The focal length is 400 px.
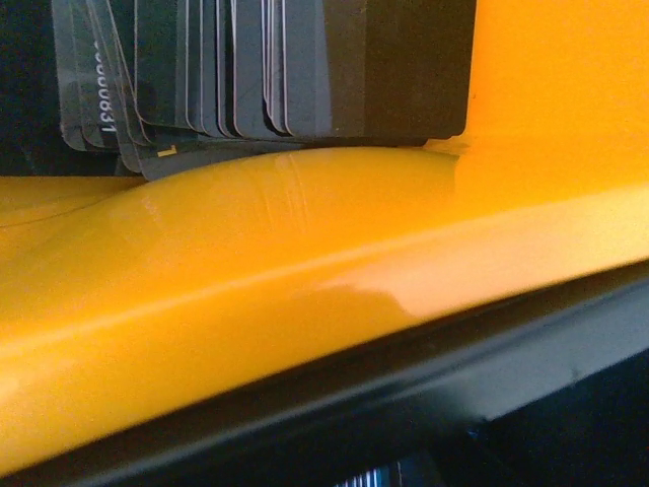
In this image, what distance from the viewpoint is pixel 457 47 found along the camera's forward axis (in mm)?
102

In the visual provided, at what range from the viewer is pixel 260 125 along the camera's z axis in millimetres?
89

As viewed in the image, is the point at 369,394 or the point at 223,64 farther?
the point at 223,64

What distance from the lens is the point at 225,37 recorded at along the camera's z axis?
83 mm

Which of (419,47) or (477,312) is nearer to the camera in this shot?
(477,312)

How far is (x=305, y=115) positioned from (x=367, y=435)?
7.1 centimetres

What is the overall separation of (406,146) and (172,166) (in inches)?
2.26

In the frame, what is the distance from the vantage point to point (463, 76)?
10.4 cm

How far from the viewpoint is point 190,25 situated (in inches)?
3.18

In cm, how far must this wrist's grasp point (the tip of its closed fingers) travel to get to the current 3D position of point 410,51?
8.2

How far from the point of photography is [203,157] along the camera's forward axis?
0.288 feet

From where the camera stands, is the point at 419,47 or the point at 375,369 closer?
the point at 375,369

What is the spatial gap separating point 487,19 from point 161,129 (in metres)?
0.085

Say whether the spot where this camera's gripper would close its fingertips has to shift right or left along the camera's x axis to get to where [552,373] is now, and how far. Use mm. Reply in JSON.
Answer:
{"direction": "right", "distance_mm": 25}

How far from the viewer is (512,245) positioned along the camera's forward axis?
0.046m

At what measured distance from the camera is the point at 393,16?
93 millimetres

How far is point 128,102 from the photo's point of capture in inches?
3.15

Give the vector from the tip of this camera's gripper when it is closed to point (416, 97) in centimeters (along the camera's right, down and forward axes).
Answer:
(2.2, -6.9, 0.5)

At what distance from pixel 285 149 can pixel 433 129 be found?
0.041 meters

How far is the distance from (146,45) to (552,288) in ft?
0.275

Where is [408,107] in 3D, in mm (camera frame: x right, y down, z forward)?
(21, -34, 100)

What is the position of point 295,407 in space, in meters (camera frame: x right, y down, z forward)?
(-0.003, 0.016, 0.039)

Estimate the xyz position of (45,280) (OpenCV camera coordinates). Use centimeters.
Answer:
(-3.1, 0.4, 4.4)
